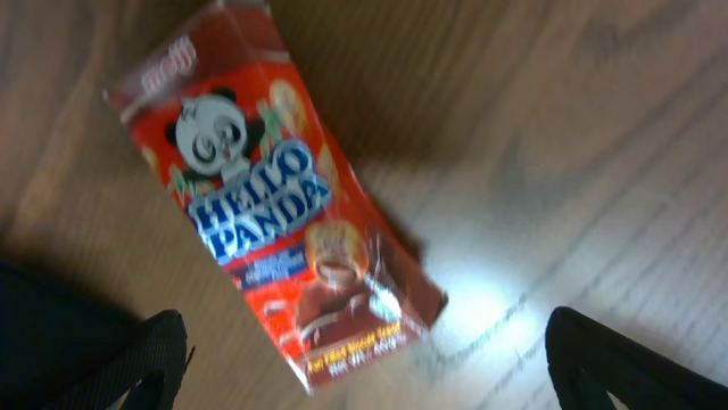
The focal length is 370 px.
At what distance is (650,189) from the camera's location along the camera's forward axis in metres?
0.167

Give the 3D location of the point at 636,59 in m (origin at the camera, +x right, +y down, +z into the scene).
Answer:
(0.119, -0.062, 0.157)

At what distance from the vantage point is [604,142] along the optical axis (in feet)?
0.541

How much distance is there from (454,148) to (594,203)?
0.070m

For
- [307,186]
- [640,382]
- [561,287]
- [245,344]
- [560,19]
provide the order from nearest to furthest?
[640,382] → [307,186] → [560,19] → [561,287] → [245,344]

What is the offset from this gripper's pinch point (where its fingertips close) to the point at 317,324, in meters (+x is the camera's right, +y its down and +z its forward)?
(-0.016, 0.012, 0.049)

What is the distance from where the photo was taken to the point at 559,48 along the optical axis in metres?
0.159

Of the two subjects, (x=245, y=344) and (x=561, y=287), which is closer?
(x=561, y=287)

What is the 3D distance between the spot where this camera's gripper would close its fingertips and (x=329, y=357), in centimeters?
5.9

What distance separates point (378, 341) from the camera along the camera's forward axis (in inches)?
5.57

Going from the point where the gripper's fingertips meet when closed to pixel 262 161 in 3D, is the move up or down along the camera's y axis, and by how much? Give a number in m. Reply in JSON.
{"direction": "up", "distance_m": 0.049}

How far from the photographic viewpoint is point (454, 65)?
6.44 inches

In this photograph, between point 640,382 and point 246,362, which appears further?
point 246,362

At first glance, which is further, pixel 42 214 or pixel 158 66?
pixel 42 214

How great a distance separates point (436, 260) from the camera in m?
0.182

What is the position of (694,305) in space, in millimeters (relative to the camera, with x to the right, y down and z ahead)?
(161, 49, 176)

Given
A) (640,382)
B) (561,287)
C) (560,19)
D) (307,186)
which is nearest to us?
(640,382)

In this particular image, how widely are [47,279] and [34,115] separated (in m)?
0.089

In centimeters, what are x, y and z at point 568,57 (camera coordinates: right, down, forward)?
(9.0, -6.3, 15.9)

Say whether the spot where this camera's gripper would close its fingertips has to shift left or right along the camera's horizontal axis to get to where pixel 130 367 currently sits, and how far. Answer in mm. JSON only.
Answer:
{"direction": "left", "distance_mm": 49}

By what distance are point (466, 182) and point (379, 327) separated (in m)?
0.078

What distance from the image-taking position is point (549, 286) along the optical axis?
0.590ft

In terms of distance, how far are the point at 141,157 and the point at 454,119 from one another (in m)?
0.154

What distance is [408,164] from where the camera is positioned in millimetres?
174

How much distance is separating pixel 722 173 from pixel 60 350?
1.136 ft

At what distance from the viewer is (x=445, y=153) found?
0.171 meters

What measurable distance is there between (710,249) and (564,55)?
0.114 metres
